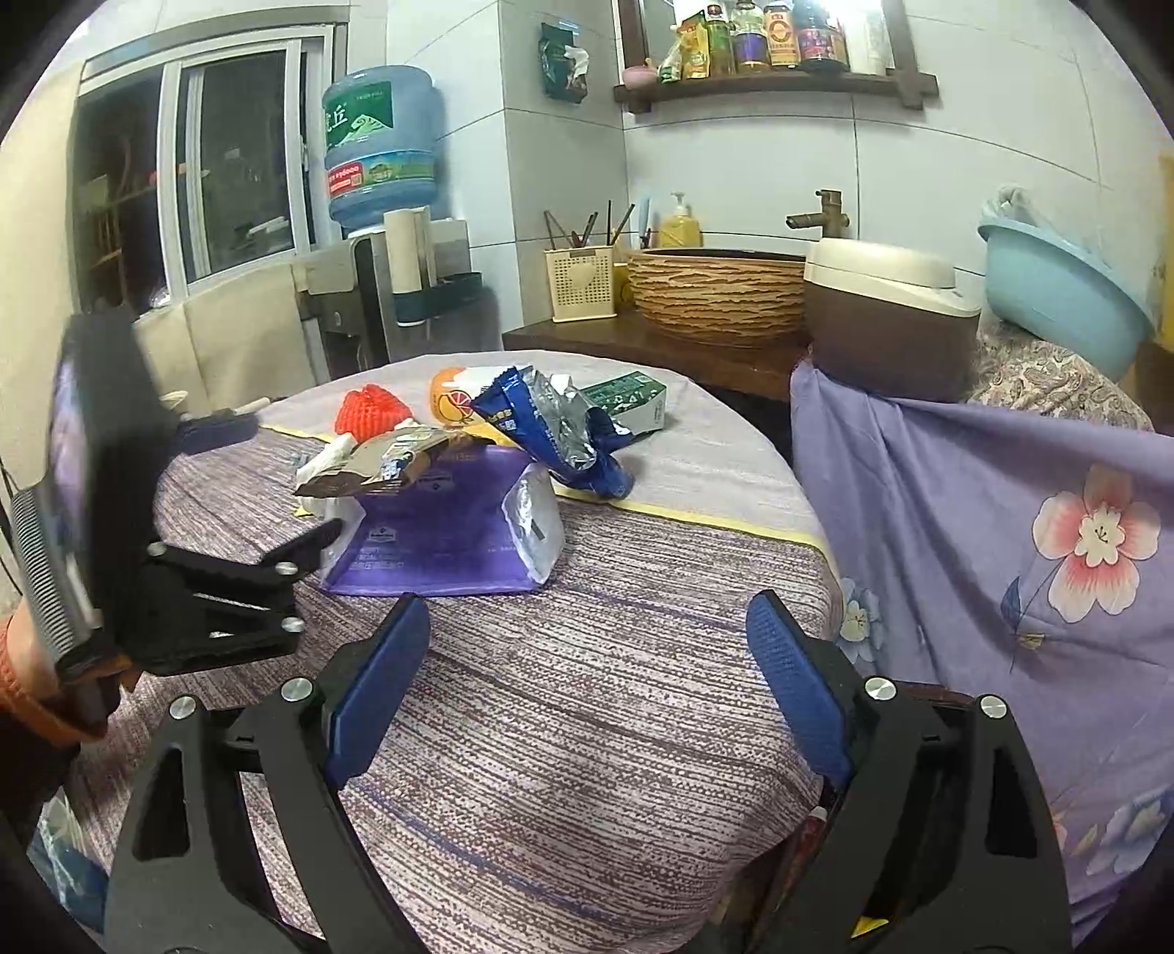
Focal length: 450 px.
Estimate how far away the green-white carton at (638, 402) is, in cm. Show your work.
Actual span ≈ 6.7 cm
Endpoints: (601, 382), (664, 417)
Span in the image = √((664 − 601)² + (417 − 382)²) = 72 px
Depth = focal length × actual span / span in the image = 450 × 6.7 / 72 = 41.9 cm
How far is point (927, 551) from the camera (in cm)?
41.7
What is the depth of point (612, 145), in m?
0.92
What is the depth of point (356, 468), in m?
0.23
